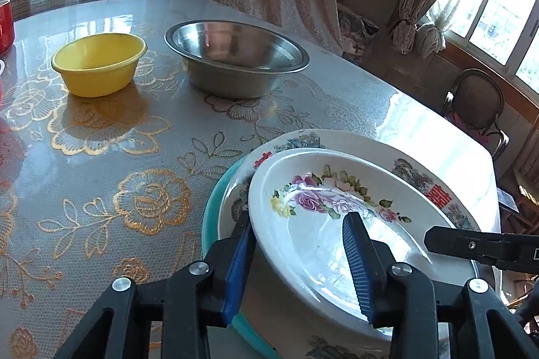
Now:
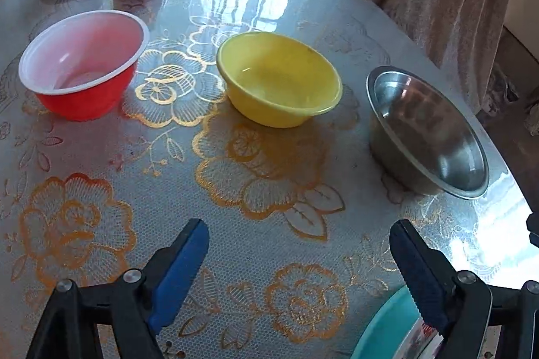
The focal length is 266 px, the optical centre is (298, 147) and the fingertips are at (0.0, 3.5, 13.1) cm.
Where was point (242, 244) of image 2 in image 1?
[89, 174]
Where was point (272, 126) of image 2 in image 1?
[103, 94]
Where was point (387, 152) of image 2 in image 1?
[203, 77]
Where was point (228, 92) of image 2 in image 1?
[67, 86]
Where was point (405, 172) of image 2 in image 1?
[222, 84]
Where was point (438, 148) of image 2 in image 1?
[257, 63]
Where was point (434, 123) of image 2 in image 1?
[243, 47]
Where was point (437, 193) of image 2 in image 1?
[263, 91]
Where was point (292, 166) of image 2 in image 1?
[121, 114]
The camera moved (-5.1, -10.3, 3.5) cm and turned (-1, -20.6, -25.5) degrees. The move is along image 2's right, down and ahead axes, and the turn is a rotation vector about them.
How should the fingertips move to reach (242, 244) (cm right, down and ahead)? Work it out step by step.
Match in image 1: (89, 174)
Lens distortion: too large to triangulate
Depth by eye: about 16.3 cm
Right of the camera: about -3.7 cm
Down from the camera: about 6.3 cm
From the fingertips = (right, down, depth) - fingertips = (-3.7, 6.3, 16.3) - (0.0, 3.5, 13.1) = (-3.7, 2.8, 3.2) cm
Between the fingers? no
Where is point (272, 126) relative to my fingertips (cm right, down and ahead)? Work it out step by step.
Match in image 1: (103, 94)
Lens distortion: too large to triangulate
Depth by eye: about 22.7 cm
Right of the camera = (x - centre x) * depth / focal length = (272 - 298) * 22.7 / 266 = -2.2 cm
Down from the camera = (y - centre y) * depth / focal length = (126 - 147) * 22.7 / 266 = -1.8 cm
From the fingertips = (right, down, depth) - fingertips = (-2.2, -1.8, 22.7) - (0.0, 3.5, 13.1) = (-2.2, -5.3, 9.6) cm
Between the fingers? no
